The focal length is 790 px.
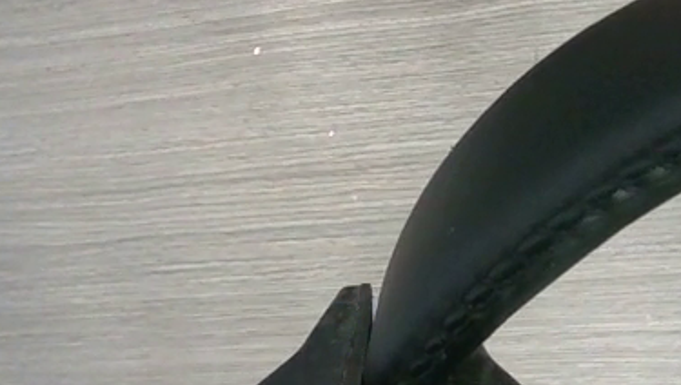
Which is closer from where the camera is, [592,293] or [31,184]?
[592,293]

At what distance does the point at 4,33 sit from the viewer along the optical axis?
354 mm

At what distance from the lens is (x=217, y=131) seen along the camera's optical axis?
0.35m

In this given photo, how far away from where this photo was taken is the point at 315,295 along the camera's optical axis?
1.222 ft

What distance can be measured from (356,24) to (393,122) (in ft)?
0.14

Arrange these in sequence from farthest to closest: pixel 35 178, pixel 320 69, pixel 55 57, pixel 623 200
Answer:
pixel 35 178, pixel 55 57, pixel 320 69, pixel 623 200

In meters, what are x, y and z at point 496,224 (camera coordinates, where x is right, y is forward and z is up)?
(0.016, 0.081, -0.003)

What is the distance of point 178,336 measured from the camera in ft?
1.32

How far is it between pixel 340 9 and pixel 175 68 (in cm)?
7.7

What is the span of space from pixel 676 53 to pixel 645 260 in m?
0.27

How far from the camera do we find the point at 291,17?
1.051 ft

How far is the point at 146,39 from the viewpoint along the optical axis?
0.34 meters

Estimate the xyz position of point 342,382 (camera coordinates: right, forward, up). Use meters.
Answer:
(0.000, 0.099, -0.024)

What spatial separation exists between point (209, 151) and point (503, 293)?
284 millimetres

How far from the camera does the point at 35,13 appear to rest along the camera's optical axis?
0.35 m

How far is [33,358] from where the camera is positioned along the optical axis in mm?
430

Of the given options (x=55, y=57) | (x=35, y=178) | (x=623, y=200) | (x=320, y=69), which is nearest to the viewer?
(x=623, y=200)

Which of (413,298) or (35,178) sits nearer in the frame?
(413,298)

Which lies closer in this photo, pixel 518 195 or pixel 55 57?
pixel 518 195

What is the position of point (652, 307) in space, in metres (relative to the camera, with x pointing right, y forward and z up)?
(0.138, 0.334, -0.051)

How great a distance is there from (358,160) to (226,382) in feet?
0.48

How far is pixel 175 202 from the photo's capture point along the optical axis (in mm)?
369

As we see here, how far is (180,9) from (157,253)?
11.9 cm
